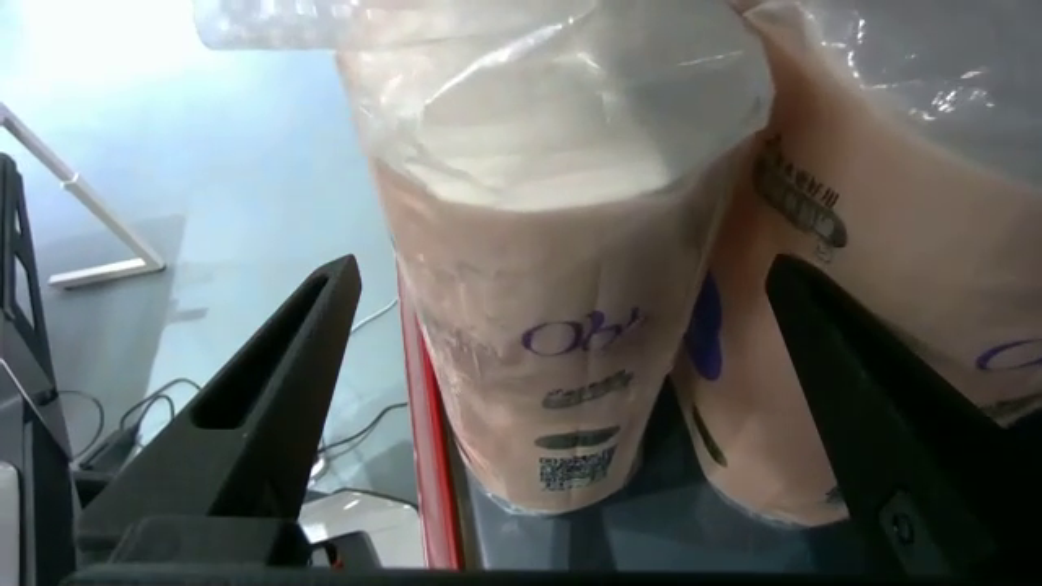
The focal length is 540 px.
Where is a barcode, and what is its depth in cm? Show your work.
Location: (565, 472)
Edges: (539, 476), (610, 465)
Size in pixels = sqrt((610 - 539)^2 + (476 - 465)^2) = 72 px
Physical size: about 2.6 cm
Depth = focal length * physical size / size in pixels = 540 * 2.6 / 72 = 19.5 cm
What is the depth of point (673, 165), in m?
0.085
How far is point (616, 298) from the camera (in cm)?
10.6
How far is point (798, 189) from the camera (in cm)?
11.3
